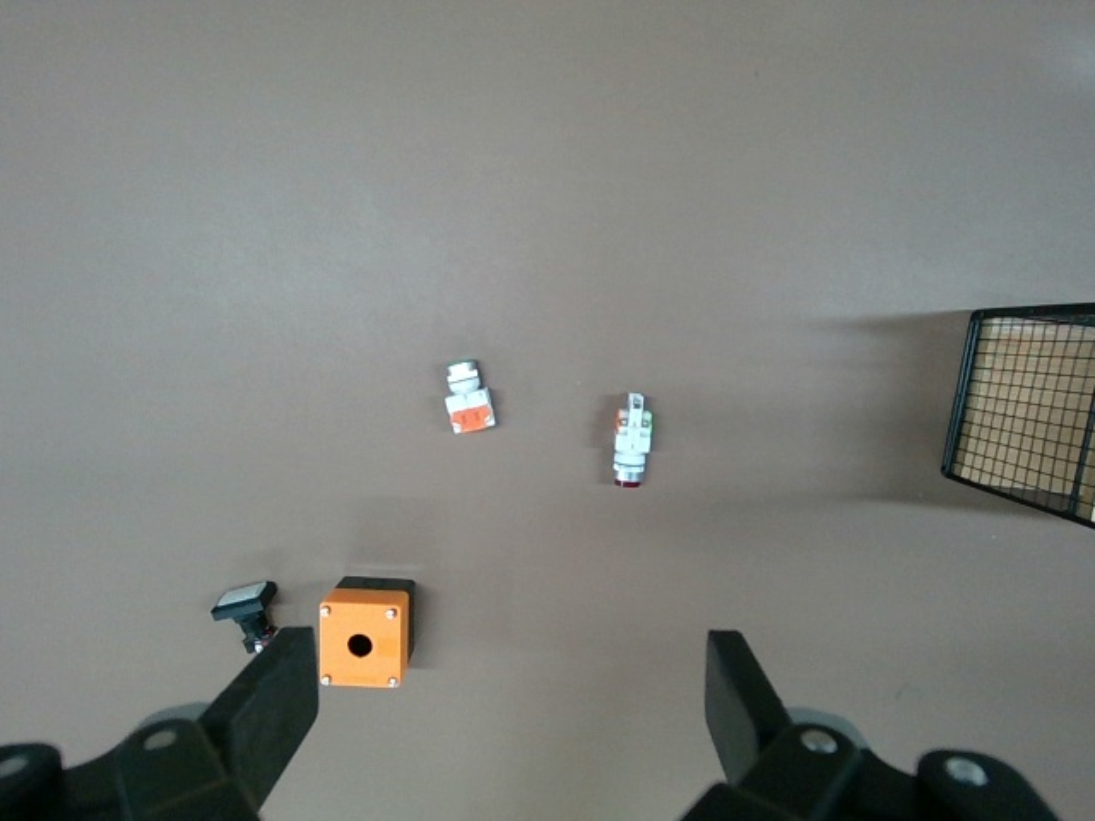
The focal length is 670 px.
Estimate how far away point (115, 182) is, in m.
0.59
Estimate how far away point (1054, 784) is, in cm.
66.8
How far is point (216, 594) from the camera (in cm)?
63.8
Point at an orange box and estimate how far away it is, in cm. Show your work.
Location: (366, 616)
Edges: (365, 686), (368, 579)
Size in pixels = sqrt((368 - 365)^2 + (686 - 579)^2) = 107 px
True size: about 9.6 cm
Depth = focal length * true size / size in pixels = 670 * 9.6 / 107 = 60.1 cm
